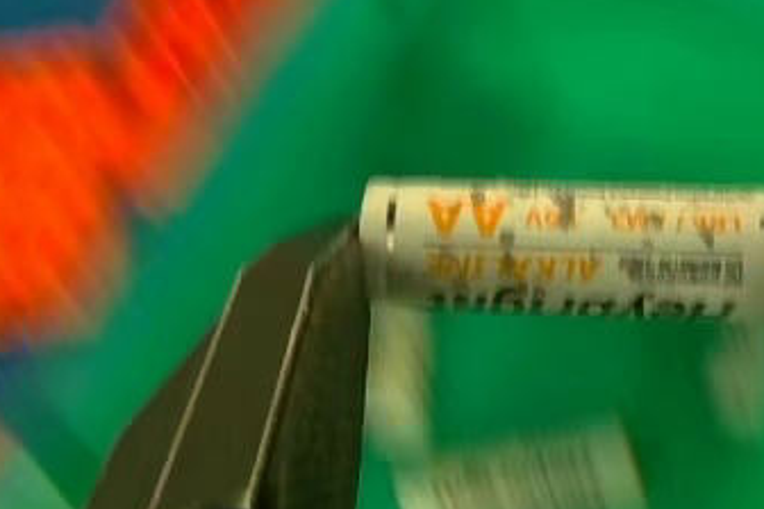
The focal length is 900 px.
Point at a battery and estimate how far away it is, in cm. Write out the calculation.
Pixel: (492, 248)
Edges: (588, 314), (591, 184)
Size in the image = √((591 − 588)² + (314 − 184)²) = 130 px
Actual size ≈ 1.4 cm
Distance = focal length × actual size ÷ size in the image = 900 × 1.4 ÷ 130 = 9.7 cm
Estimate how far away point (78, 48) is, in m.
0.198
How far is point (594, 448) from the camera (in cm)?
17.7
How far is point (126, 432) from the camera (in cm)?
6.4
